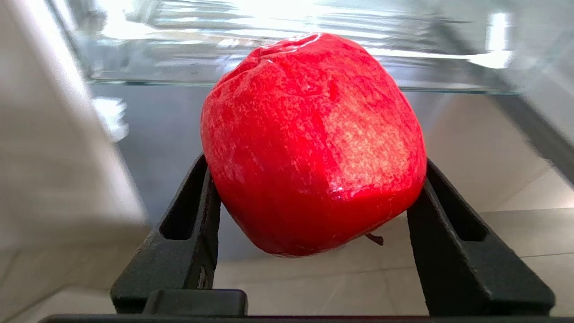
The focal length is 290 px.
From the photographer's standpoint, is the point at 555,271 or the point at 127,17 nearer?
the point at 127,17

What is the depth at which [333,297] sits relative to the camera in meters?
0.946

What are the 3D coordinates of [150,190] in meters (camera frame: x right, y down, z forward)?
(-0.291, 0.058, 0.618)

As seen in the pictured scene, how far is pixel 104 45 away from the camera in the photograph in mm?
382

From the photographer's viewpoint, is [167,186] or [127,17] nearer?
[127,17]

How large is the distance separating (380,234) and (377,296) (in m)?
0.228

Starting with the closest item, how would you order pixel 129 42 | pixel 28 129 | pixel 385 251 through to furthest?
pixel 129 42, pixel 28 129, pixel 385 251

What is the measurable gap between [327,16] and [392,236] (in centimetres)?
89.4

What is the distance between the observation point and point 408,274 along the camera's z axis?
40.18 inches

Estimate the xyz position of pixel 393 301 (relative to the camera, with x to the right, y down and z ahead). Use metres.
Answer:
(0.352, 0.458, 0.958)

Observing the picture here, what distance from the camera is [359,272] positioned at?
3.304ft

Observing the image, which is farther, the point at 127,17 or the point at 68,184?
the point at 68,184

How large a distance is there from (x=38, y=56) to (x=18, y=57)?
29 millimetres

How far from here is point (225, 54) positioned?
1.363ft

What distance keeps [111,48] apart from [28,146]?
0.379 metres

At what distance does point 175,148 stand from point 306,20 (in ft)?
1.047

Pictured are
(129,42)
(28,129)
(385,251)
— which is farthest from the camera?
(385,251)

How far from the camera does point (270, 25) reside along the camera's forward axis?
0.454 m

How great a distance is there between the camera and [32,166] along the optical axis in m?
0.635

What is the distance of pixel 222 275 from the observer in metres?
0.940

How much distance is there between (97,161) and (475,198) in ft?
3.804

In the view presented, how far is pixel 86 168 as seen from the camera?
66.5 cm

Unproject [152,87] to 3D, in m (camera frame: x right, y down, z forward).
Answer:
(-0.203, -0.114, 0.437)
